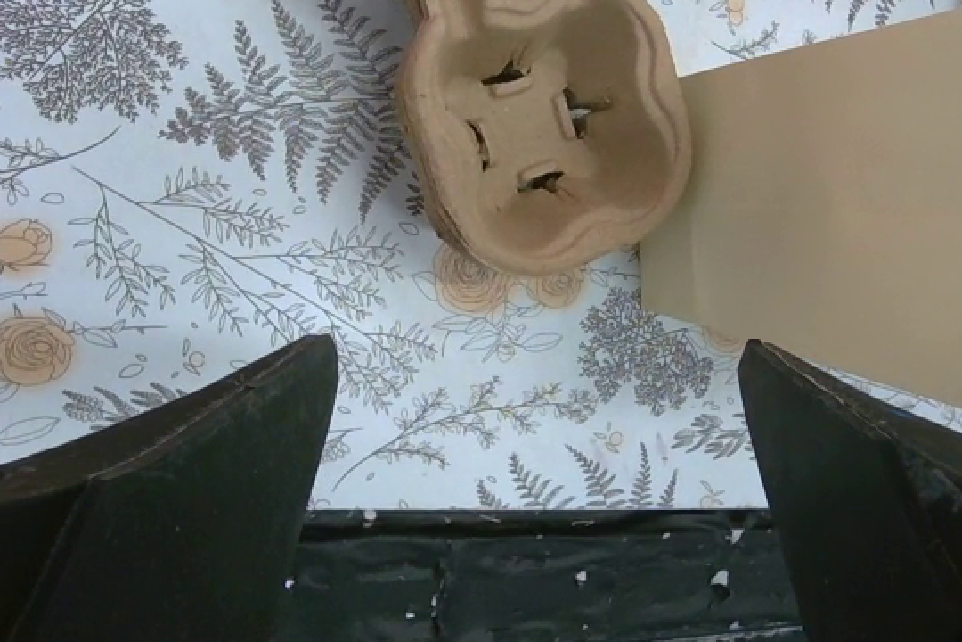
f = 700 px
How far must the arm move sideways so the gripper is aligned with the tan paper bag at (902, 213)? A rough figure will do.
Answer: 11 centimetres right to line up with the tan paper bag.
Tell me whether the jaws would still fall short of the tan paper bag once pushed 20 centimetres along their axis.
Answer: No.
